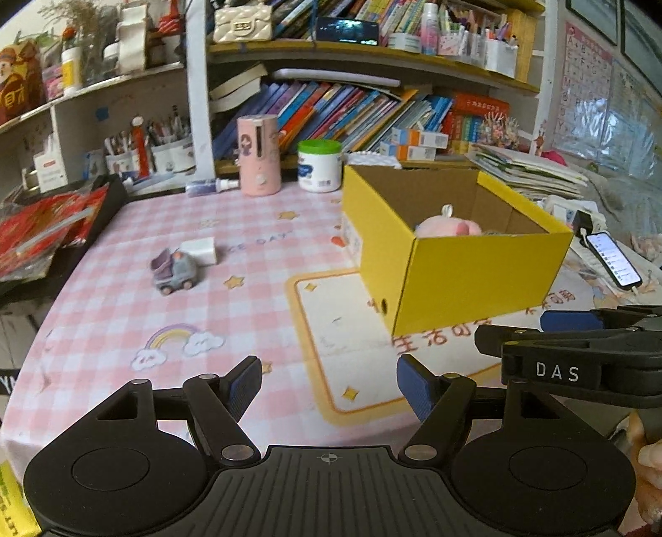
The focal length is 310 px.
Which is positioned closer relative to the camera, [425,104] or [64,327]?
[64,327]

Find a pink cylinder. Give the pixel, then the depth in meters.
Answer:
(259, 154), 0.571 meters

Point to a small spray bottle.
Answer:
[210,187]

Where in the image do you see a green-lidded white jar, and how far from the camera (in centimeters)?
(320,164), 60.5 centimeters

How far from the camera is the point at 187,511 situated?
0.038m

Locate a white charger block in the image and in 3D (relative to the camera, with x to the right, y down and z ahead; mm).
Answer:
(200, 249), at (-177, -28, 400)

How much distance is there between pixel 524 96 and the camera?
76.1 cm

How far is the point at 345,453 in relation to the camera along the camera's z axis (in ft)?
0.190

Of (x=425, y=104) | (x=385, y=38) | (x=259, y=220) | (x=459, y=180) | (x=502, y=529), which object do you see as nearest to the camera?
(x=502, y=529)

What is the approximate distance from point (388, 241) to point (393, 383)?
13.6cm

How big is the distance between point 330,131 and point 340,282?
505mm

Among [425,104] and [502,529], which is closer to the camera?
[502,529]

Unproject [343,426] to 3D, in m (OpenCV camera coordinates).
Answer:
(0.010, 0.129, 0.233)

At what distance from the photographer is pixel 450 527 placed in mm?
36

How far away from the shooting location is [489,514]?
0.120ft

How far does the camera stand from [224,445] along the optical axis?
60 millimetres

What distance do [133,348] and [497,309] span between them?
0.417m

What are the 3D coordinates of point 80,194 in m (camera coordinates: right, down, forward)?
(-0.528, -0.167, 0.491)

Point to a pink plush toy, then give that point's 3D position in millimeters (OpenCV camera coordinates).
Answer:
(448,226), at (146, -53, 371)

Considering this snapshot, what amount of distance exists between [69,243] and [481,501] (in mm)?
616

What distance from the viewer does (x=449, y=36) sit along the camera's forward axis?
23.25 inches

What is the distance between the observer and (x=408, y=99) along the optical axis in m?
0.717

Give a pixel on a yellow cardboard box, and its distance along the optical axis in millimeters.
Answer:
(480, 273), 288 millimeters
